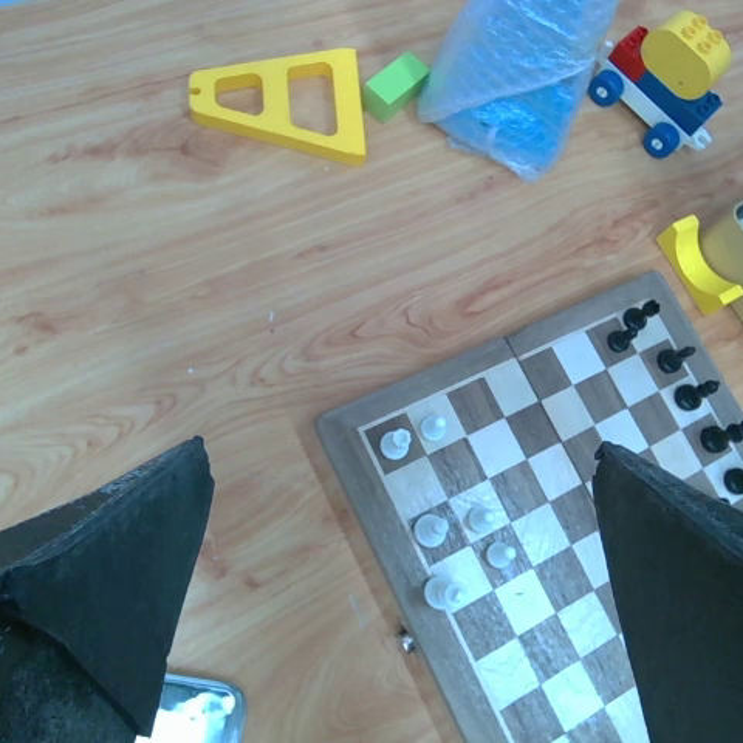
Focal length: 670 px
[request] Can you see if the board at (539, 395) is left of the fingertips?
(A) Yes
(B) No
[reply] (B)
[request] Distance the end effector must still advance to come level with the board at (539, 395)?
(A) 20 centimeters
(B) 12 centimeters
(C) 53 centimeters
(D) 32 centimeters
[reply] (A)
